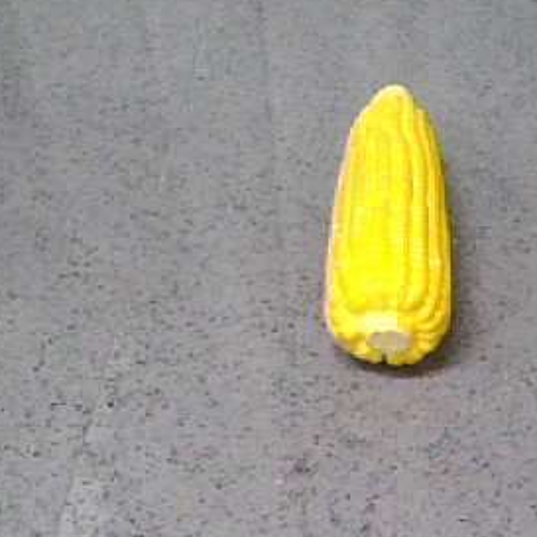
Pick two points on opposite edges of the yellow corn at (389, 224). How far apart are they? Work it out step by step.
True size ≈ 4.8 cm
Edges: (333, 222), (449, 227)
Size in pixels = sqrt((449 - 333)^2 + (227 - 222)^2) = 116 px
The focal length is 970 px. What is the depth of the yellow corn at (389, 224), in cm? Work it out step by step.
Distance from the camera = focal length * true size / size in pixels = 970 * 4.8 / 116 = 40.1 cm
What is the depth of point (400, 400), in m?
0.39
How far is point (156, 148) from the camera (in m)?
0.50
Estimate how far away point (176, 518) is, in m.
0.35
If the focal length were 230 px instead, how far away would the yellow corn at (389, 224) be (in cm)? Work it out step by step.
Distance from the camera = focal length * true size / size in pixels = 230 * 4.8 / 116 = 9.5 cm
